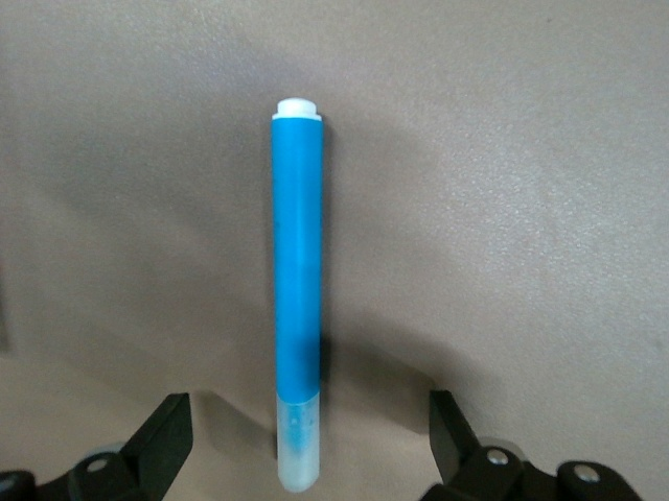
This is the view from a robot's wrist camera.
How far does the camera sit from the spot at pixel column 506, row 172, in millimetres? 128 mm.
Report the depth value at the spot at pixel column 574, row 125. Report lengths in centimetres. 12.3 cm.
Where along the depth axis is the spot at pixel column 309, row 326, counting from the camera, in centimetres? 13.1 cm.
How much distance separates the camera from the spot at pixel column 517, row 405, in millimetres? 142 mm.
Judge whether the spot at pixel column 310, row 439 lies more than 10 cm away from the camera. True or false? True.
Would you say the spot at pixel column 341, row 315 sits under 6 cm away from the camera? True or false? False.
